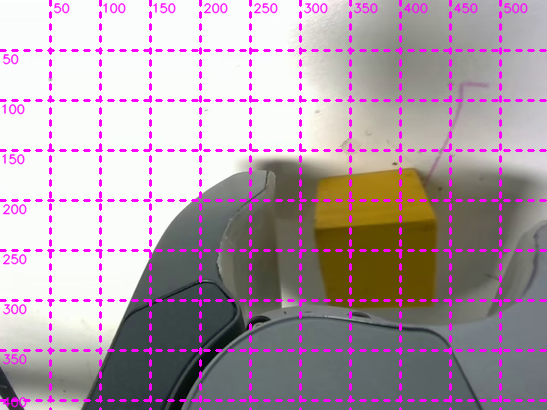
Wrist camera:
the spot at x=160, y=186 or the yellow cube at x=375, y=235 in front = yellow cube at x=375, y=235
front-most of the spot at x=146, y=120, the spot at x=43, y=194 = spot at x=146, y=120
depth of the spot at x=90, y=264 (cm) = 21
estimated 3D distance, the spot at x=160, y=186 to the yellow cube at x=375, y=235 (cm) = 11
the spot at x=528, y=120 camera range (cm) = 12
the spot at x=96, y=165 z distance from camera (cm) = 17
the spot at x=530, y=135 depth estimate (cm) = 12
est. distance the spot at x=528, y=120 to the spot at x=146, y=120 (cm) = 15
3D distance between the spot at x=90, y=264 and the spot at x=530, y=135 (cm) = 23
